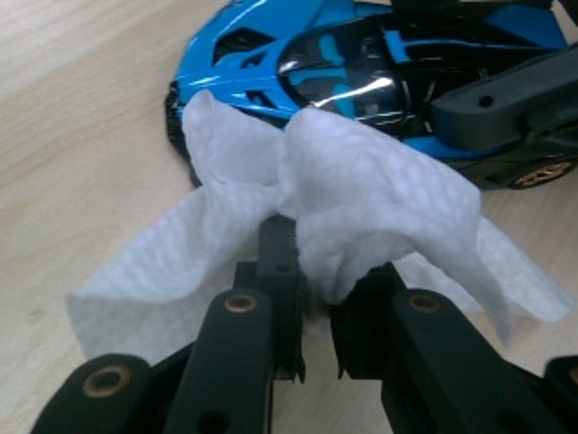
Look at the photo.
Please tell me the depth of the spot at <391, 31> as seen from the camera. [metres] Estimated at 0.114 m.
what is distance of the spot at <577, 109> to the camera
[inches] I'd say 3.6 in.
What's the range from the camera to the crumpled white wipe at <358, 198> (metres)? Looks like 0.065 m.
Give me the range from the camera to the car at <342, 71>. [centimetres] Looks like 11.6 cm.
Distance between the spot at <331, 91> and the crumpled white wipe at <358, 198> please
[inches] My estimate is 2.3 in.
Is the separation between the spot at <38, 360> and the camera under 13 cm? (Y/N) Y.
